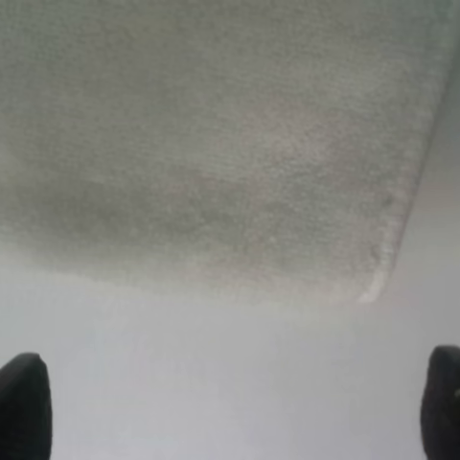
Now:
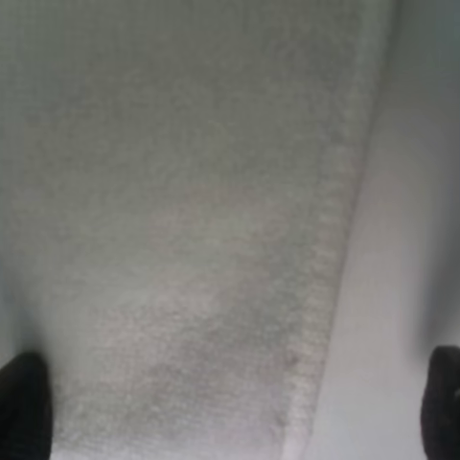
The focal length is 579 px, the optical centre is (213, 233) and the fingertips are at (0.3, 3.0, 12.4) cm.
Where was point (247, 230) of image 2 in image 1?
[362, 91]
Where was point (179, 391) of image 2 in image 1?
[291, 225]
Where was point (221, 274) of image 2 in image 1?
[335, 127]
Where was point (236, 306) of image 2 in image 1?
[345, 155]
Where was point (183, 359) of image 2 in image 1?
[295, 199]
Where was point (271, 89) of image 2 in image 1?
out of view
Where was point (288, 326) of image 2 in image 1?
[388, 172]
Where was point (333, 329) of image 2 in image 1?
[422, 177]
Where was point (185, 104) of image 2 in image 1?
out of view
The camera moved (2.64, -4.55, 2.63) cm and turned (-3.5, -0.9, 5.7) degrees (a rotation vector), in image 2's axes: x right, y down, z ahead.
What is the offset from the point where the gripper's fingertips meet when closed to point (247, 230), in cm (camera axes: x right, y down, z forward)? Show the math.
In image 1: (362, 91)
Lens distortion: small
Corrected for the turn = (362, 91) rotated by (3.5, 0.9, -5.7) degrees = (358, 37)
Parallax in y = 37 - 230 = -193 px
Pixels from centre = 37 - 233 = -196 px
Depth = (focal length · move down - pixels from centre · move ahead) / parallax = (579 · (-4.55) - (-196) · 2.63) / (-193) = (-2634.45 - (-515.48)) / (-193) = -2118.97 / (-193) = 11.0 cm
Right of the camera = (x - centre x) · depth / focal length = (247 - 213) · 11.0 / 579 = 0.6 cm
Down from the camera = (y - centre y) · depth / focal length = (230 - 233) · 11.0 / 579 = -0.1 cm
Offset = (right, down, depth) - fingertips = (0.6, -0.1, 11.0) - (0.3, 3.0, 12.4) = (0.3, -3.1, -1.4) cm
Between the fingers? no
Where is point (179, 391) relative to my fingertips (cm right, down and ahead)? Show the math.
In image 1: (291, 225)
Lens distortion: small
Corrected for the turn = (291, 225) rotated by (3.5, 0.9, -5.7) degrees = (298, 181)
Parallax in y = 181 - 391 = -210 px
Pixels from centre = 181 - 233 = -52 px
Depth = (focal length · move down - pixels from centre · move ahead) / parallax = (579 · (-4.55) - (-52) · 2.63) / (-210) = (-2634.45 - (-136.76)) / (-210) = -2497.69 / (-210) = 11.9 cm
Right of the camera = (x - centre x) · depth / focal length = (179 - 213) · 11.9 / 579 = -0.7 cm
Down from the camera = (y - centre y) · depth / focal length = (391 - 233) · 11.9 / 579 = 3.2 cm
Offset = (right, down, depth) - fingertips = (-0.7, 3.2, 11.9) - (0.3, 3.0, 12.4) = (-1.0, 0.2, -0.5) cm
Between the fingers? yes
